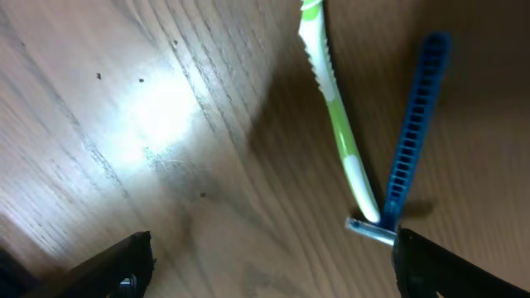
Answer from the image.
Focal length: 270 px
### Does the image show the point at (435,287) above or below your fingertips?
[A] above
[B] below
B

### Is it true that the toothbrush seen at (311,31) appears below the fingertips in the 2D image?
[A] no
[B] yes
A

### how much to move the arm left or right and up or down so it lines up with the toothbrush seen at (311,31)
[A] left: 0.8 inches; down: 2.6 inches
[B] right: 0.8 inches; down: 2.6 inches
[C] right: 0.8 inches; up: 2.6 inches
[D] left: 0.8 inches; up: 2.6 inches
C

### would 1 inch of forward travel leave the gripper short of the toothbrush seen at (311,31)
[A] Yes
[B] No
A

